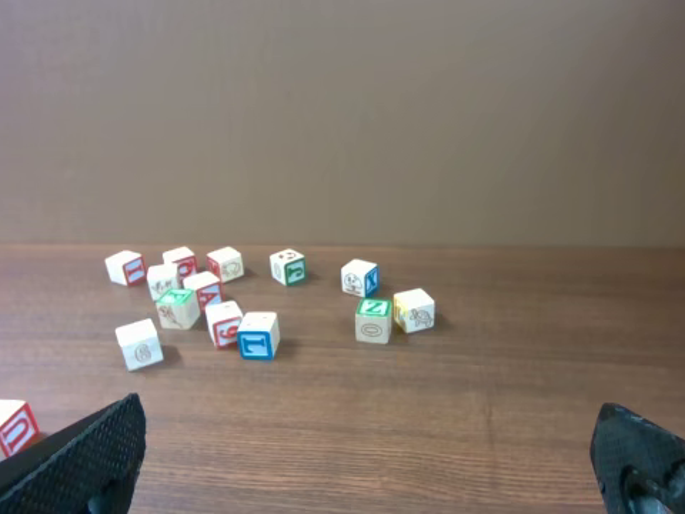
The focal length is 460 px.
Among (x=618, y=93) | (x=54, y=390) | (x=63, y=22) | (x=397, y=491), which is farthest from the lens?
(x=63, y=22)

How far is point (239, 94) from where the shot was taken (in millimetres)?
576

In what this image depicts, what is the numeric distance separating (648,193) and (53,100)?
0.77 metres

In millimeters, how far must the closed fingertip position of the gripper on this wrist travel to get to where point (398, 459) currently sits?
245

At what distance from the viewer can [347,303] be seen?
0.51 meters

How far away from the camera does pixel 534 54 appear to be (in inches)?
20.23

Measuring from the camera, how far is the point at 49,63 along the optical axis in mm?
588

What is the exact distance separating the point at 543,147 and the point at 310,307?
0.34 m

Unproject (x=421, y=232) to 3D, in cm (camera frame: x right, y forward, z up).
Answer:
(10.9, 62.8, 3.4)

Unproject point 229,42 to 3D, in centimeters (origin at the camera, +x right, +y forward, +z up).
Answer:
(-13.3, 55.0, 25.3)

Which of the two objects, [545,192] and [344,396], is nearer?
[344,396]

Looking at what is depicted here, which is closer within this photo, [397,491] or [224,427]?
[397,491]

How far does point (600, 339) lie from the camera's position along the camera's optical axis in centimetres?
42.3

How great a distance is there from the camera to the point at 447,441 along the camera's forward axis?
32.5 centimetres

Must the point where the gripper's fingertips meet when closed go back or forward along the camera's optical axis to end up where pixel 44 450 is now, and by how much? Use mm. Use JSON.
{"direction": "back", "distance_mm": 22}

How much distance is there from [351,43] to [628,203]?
40.3 cm

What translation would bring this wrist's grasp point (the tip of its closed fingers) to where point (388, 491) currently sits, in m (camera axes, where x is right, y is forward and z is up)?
(0.024, 0.197, -0.114)

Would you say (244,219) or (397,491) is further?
(244,219)

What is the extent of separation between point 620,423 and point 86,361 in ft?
1.49

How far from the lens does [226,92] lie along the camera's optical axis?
1.891ft

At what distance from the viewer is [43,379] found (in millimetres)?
412

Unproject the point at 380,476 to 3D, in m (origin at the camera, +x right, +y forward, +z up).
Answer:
(0.025, 0.303, -0.144)

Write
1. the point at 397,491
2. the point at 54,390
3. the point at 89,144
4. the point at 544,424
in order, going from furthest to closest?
the point at 89,144, the point at 54,390, the point at 544,424, the point at 397,491

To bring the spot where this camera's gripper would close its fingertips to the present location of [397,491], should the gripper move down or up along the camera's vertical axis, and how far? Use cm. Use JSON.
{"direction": "down", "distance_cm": 11.4}

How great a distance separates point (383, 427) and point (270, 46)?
44.1 centimetres

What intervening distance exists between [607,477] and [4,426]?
1.235ft

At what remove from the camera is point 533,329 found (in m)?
0.44
